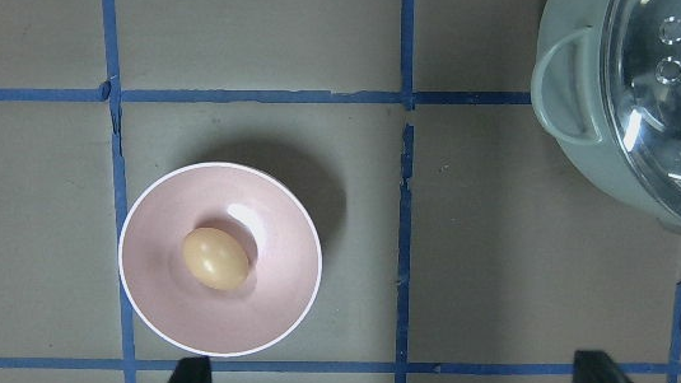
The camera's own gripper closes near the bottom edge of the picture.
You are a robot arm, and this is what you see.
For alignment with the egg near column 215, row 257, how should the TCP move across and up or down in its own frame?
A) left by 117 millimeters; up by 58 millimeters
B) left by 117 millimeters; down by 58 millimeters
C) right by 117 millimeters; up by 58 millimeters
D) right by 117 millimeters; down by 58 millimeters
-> B
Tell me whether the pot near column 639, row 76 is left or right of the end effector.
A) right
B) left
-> A
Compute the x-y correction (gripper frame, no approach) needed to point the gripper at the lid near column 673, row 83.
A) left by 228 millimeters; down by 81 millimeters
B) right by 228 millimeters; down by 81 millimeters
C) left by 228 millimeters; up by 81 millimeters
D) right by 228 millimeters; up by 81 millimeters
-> D
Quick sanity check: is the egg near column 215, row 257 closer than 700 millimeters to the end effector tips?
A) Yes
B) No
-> A
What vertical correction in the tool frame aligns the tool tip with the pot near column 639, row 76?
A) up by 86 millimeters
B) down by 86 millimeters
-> A
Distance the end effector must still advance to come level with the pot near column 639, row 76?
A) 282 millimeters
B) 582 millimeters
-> A
